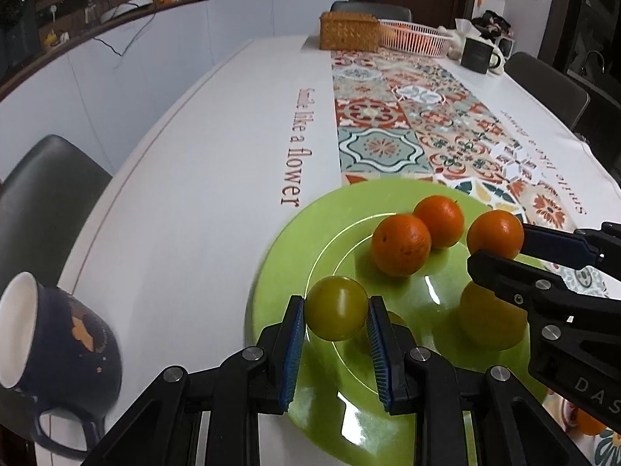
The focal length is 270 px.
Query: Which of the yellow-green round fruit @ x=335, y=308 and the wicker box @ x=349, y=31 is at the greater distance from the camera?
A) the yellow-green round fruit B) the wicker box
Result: B
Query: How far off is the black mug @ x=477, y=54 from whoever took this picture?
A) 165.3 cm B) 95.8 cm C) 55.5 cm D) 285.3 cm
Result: C
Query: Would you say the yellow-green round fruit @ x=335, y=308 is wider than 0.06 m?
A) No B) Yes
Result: A
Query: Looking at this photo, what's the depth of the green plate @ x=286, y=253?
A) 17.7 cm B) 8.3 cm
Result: A
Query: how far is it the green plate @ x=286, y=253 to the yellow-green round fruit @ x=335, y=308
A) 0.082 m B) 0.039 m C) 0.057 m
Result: A
